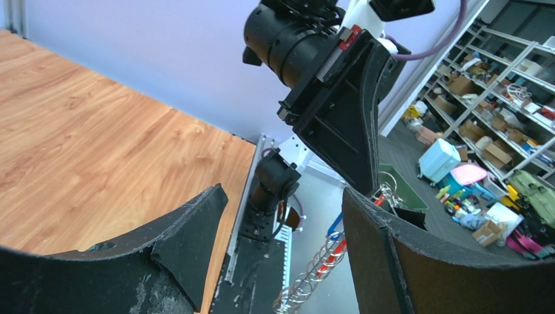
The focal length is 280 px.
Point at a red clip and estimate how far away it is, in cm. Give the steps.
Position in the image: (355, 29)
Edges: (341, 49), (358, 26)
Size in pixels = √((358 − 341)² + (49 − 26)²) = 29 px
Real size ≈ 2.0 cm
Distance from the camera = focal length × real size ÷ size in pixels = 280 × 2.0 ÷ 29 = 19.3 cm
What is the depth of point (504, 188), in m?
3.569
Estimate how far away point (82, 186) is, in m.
0.492
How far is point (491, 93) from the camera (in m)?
4.588
